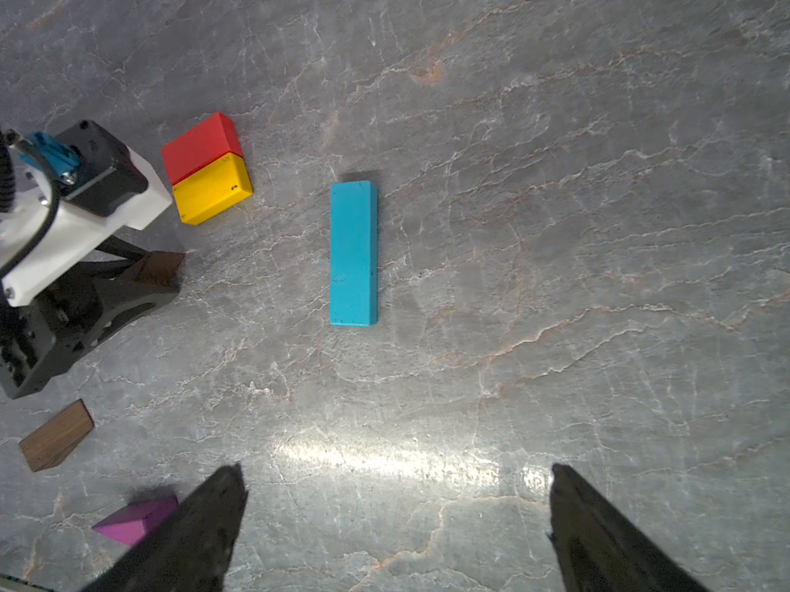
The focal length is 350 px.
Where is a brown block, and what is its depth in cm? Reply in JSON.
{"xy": [51, 443], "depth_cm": 30.7}
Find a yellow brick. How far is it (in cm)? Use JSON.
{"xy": [217, 186], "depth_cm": 25.7}
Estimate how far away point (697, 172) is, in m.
0.193
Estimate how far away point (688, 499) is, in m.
0.196
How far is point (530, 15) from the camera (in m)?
0.214
